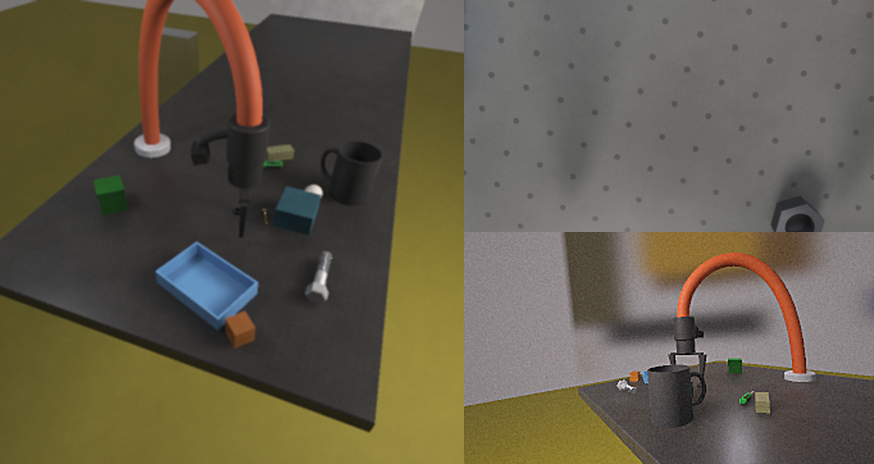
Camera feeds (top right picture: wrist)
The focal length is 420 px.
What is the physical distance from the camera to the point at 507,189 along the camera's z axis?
163mm

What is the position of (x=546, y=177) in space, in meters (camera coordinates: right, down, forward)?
(-0.046, 0.023, 0.162)

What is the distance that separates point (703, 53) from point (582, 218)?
0.257 feet

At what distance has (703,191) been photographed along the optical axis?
6.32 inches

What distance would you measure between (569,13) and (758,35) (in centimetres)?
6.7

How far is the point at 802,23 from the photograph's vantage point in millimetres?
148

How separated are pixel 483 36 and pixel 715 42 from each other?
0.272 feet

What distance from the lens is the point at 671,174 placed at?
0.524 feet

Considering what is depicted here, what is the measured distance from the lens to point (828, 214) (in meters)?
0.161

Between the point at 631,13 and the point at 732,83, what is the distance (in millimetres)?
44

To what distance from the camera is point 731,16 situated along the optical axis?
149 mm

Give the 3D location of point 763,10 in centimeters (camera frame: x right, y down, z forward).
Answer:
(3.3, -3.7, 14.8)

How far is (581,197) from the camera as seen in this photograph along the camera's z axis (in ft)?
0.534

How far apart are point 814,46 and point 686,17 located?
46 mm

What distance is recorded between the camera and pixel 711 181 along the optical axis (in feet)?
0.524

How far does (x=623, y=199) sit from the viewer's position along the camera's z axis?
16.2cm

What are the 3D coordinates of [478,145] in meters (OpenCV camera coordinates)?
(-0.071, 0.011, 0.160)
